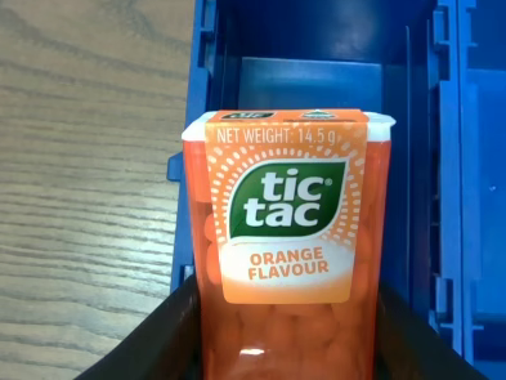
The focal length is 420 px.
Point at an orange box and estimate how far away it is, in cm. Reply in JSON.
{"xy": [286, 168], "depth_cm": 6.6}
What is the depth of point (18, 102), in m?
0.238
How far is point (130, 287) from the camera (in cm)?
21.9
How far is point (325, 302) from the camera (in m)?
0.070
